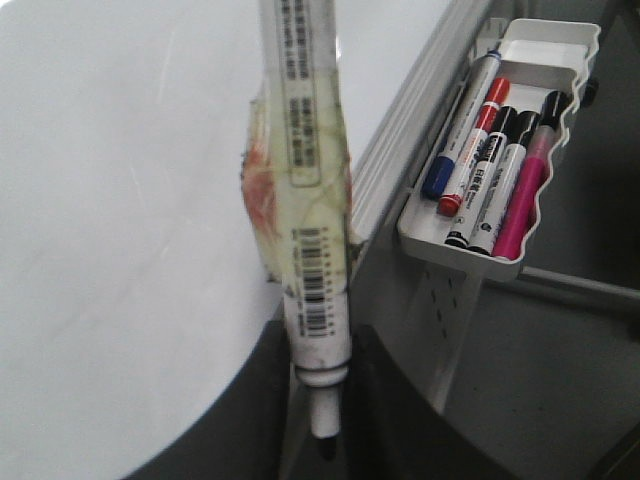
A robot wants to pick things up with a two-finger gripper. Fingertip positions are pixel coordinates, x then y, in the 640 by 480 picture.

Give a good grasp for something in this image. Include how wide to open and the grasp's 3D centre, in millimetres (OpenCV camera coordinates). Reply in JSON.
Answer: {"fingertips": [[529, 163], [569, 171]], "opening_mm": 27, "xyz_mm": [169, -39, 366]}

